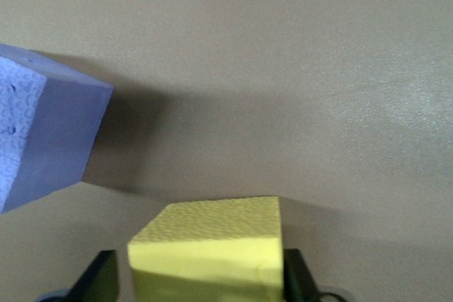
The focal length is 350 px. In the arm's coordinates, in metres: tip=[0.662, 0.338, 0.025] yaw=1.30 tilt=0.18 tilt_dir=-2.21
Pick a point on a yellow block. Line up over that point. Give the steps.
Yellow block: at (212, 271)
Spot straight below the gripper: (200, 260)
Error right in the image ≈ 0.013 m
Error up in the image ≈ 0.011 m (as if seen from straight overhead; perspective puts the point's pixel below the landing spot)
Image right, in the arm's axes = (cos(yaw), sin(yaw)) = (cos(1.30), sin(1.30)) = (0.267, 0.964)
Image up, in the arm's axes = (-sin(yaw), cos(yaw)) = (-0.964, 0.267)
Move = error right · image right + error up · image up = 0.013 · (0.267, 0.964) + 0.011 · (-0.964, 0.267) = (-0.007, 0.015) m
Goal = tip + move = (0.662, 0.338) + (-0.007, 0.015) = (0.655, 0.353) m
Distance to move = √((-0.007)² + 0.015²) = 0.017 m
Lined up before moving (within 0.02 m)? 0.017 < 0.02, so yes
